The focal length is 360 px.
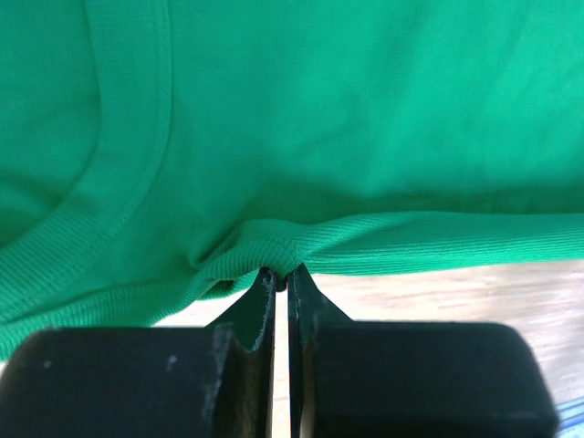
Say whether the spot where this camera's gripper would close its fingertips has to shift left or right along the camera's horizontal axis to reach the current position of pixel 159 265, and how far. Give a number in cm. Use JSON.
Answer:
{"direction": "left", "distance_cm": 5.6}

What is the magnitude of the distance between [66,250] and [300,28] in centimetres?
12.6

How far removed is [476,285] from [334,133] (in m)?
0.19

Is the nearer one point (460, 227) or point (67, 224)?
point (67, 224)

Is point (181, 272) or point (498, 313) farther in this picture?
point (498, 313)

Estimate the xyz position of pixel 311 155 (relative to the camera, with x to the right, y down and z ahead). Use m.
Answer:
(0.009, -0.030, 0.166)

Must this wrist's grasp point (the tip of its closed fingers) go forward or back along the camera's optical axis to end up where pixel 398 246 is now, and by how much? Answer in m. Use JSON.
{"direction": "forward", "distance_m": 0.030}

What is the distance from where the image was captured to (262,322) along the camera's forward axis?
80mm

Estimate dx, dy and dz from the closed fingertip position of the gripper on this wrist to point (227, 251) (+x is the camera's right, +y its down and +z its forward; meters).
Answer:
(-0.025, -0.005, 0.007)

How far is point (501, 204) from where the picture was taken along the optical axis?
222 mm

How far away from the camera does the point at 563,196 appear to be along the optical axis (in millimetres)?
234

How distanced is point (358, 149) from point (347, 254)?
0.166 feet

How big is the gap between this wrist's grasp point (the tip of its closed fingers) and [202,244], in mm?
40

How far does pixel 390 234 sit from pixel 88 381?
16.3cm

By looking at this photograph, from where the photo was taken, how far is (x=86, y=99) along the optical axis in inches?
4.93

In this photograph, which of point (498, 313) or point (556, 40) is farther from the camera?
point (498, 313)

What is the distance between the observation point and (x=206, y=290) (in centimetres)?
16.0

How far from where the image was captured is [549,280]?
1.028 ft

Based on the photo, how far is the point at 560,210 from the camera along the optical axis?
23.7 cm

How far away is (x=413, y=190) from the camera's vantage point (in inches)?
7.78

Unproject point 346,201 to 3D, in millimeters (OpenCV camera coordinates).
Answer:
(27, -10, 183)

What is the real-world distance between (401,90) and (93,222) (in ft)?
0.48

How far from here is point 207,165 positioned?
0.15m

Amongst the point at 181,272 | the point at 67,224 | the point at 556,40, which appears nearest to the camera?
the point at 67,224

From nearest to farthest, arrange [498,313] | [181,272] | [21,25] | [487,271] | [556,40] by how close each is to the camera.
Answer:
1. [21,25]
2. [181,272]
3. [556,40]
4. [487,271]
5. [498,313]

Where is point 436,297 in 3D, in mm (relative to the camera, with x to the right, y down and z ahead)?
(105, 56, 262)
